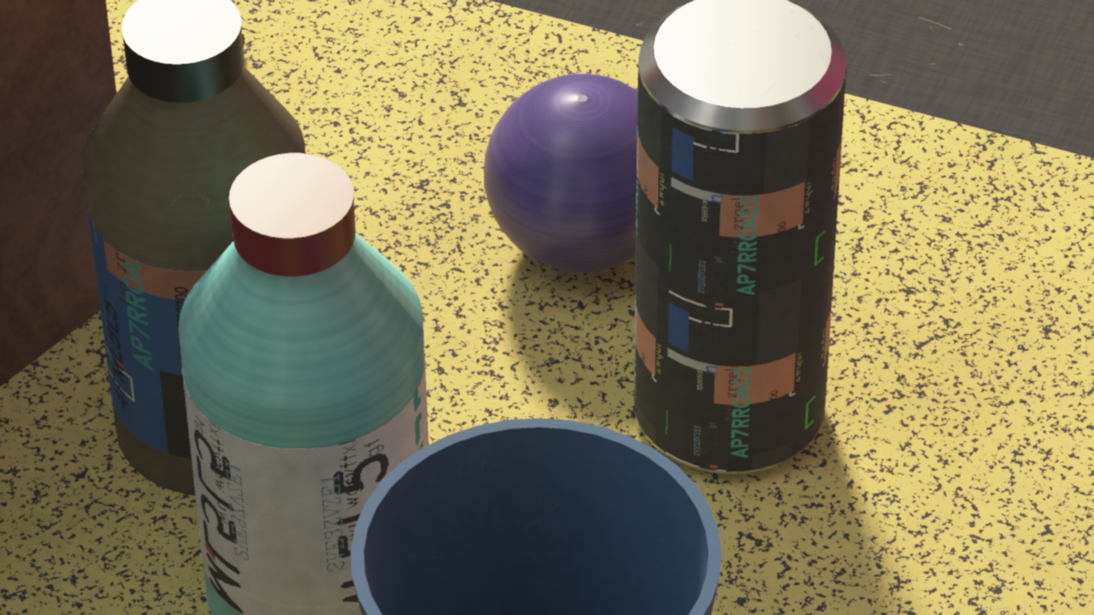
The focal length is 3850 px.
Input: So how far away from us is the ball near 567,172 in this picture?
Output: 107.3 cm.
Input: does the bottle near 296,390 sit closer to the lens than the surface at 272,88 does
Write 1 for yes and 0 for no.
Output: 1
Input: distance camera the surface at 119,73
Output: 117.6 cm.
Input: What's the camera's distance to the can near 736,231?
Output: 98.6 cm.
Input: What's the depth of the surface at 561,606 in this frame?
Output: 94.9 cm.
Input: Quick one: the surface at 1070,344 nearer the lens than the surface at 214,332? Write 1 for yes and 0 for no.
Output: 0
